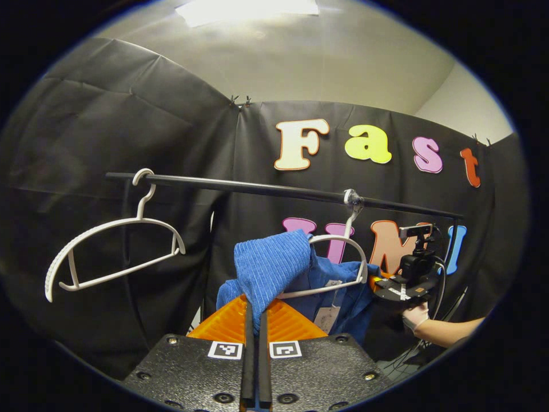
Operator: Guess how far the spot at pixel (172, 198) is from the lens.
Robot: The depth is 63.7 cm.
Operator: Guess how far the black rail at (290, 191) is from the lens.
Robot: The depth is 27.0 cm.
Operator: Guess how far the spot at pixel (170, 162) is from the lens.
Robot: The depth is 58.4 cm.
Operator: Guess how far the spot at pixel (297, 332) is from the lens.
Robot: The depth is 7.9 cm.
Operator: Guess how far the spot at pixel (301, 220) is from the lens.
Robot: The depth is 77.9 cm.
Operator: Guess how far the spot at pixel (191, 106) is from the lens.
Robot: The depth is 62.6 cm.
